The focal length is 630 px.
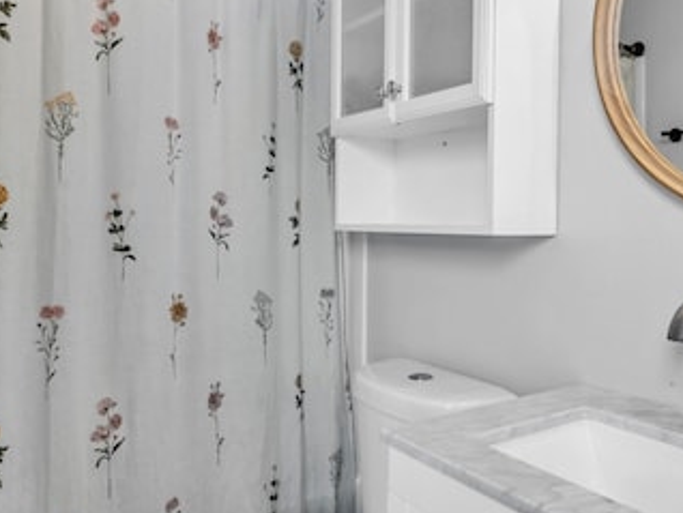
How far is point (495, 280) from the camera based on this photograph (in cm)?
138

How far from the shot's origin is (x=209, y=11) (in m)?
1.69

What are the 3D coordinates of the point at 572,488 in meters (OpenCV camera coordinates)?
(0.27, 0.27, 0.71)

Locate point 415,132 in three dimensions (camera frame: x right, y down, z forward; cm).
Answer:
(19, -31, 154)

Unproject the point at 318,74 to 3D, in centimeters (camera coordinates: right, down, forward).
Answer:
(-5, -53, 184)

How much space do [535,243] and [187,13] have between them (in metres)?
1.06

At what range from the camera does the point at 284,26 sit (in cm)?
179

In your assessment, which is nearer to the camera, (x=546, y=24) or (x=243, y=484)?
(x=546, y=24)

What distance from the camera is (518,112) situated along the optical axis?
3.77 feet

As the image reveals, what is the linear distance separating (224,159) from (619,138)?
1033mm

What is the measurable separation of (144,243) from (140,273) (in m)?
0.07

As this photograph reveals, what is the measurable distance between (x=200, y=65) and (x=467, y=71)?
0.79 m

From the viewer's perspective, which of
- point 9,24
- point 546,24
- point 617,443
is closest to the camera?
point 617,443

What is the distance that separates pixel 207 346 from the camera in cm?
171

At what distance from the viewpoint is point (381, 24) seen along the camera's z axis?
144cm

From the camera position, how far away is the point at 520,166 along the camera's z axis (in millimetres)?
1157

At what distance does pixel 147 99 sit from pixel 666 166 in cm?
122

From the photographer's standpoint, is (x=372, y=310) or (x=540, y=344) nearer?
(x=540, y=344)

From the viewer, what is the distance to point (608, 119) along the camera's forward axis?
1.08 metres

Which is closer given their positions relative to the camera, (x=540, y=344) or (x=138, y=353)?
(x=540, y=344)

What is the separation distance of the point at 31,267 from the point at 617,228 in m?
1.25

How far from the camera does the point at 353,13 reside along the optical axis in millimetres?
1542

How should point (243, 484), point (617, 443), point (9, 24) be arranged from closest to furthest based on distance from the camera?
point (617, 443) < point (9, 24) < point (243, 484)
